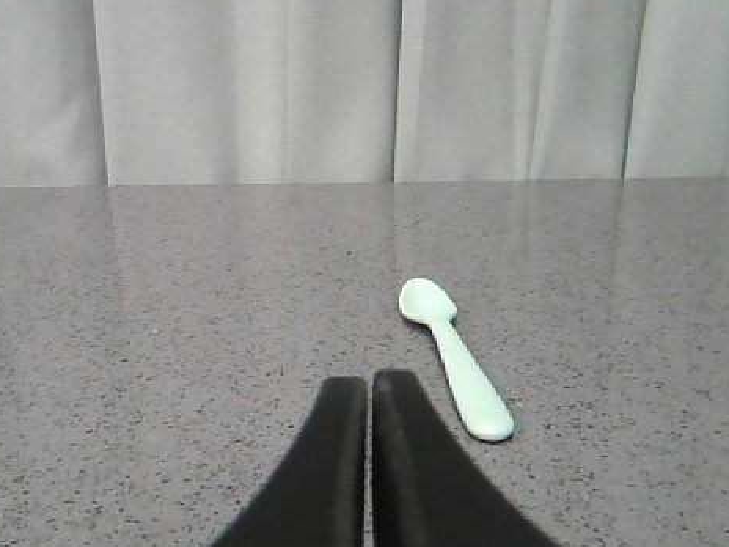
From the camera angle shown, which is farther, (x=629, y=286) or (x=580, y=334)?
(x=629, y=286)

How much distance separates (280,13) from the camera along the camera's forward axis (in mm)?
699

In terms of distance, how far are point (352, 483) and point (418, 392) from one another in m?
0.027

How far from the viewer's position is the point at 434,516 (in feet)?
0.263

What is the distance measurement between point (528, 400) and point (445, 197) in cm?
34.7

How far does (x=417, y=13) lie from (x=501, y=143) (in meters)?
0.155

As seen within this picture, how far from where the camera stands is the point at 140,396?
382 millimetres

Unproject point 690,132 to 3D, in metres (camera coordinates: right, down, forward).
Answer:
(0.317, -0.137, 0.754)

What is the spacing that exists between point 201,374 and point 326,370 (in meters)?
0.063

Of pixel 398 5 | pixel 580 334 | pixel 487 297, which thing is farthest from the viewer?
pixel 398 5

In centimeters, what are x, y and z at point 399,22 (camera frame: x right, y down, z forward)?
(3.3, -23.2, 70.9)

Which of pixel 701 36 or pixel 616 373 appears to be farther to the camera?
pixel 701 36

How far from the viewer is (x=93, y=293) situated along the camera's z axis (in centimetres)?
50.0

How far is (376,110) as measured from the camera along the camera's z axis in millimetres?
736

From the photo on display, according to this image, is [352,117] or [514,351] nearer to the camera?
[514,351]

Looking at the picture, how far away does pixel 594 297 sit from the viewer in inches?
19.54

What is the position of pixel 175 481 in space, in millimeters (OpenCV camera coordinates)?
(-77, 84, 323)

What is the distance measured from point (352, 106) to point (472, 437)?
451mm

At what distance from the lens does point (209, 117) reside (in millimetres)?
733

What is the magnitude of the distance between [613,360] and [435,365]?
0.095 meters

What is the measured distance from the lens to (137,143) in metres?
0.728

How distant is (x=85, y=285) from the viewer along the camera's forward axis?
51.4 centimetres

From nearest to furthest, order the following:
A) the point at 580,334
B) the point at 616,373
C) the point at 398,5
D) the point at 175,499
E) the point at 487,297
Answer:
the point at 175,499
the point at 616,373
the point at 580,334
the point at 487,297
the point at 398,5
